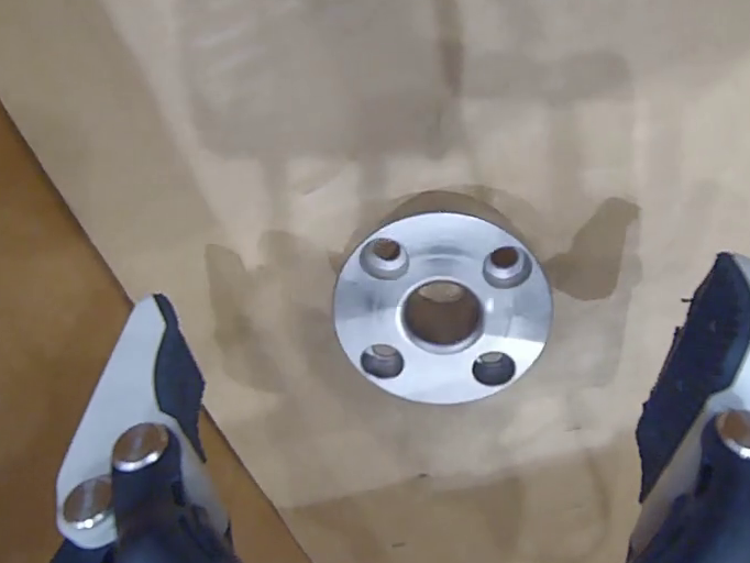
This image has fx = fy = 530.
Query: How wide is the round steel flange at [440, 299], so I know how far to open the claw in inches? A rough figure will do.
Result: 2
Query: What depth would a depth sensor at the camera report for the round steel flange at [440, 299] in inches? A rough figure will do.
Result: 6
